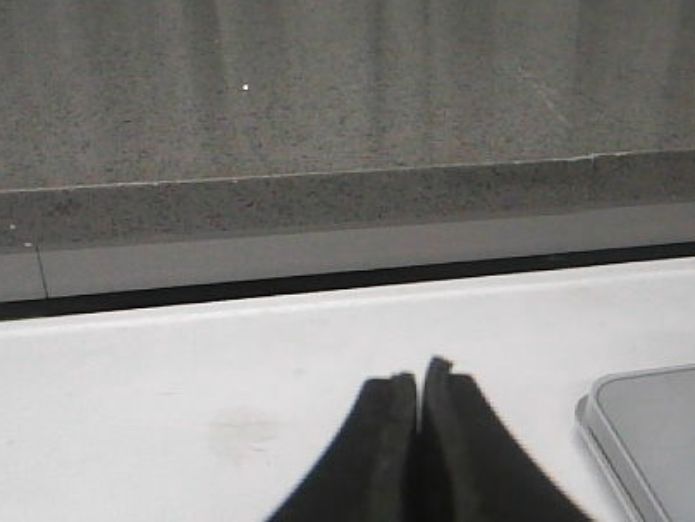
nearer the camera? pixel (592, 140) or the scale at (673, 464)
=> scale at (673, 464)
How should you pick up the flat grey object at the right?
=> Move right to bring more of it into view, then grip it gently by its raised rim and keep it level.
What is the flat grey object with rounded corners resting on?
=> The white surface.
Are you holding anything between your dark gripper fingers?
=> No, nothing visible.
